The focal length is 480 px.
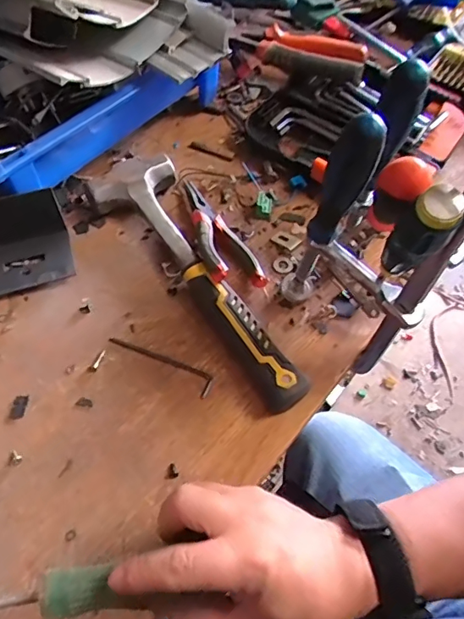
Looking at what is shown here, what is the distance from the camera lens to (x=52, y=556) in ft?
1.095

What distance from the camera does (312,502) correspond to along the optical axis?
0.550m

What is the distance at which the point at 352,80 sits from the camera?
57.2 centimetres

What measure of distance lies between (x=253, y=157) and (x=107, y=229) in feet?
0.611

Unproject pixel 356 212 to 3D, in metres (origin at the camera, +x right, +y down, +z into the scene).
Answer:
(0.115, -0.091, 0.451)

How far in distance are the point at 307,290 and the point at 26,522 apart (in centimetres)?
30.1

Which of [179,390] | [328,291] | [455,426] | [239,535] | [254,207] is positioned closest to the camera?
[239,535]

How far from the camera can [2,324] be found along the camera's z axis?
0.429 m

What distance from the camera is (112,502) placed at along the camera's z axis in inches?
14.03

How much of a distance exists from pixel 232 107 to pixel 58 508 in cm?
48.2

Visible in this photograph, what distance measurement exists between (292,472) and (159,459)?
261mm

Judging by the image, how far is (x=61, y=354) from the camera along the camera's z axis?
1.370 feet

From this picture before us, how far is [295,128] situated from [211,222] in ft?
0.567

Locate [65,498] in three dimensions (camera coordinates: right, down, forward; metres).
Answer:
(-0.123, 0.139, 0.356)

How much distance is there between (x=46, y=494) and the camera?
1.169ft

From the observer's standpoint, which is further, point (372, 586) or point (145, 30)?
point (145, 30)

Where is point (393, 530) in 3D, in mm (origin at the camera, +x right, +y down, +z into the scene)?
(98, 134, 293)

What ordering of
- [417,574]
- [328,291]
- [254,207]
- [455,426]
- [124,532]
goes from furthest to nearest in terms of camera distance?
[455,426]
[254,207]
[328,291]
[124,532]
[417,574]

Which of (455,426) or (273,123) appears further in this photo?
(455,426)

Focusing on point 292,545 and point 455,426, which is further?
point 455,426

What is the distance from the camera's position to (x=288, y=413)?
0.399 metres

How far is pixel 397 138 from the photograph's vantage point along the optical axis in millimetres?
374

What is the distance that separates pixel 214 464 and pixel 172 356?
0.099 meters
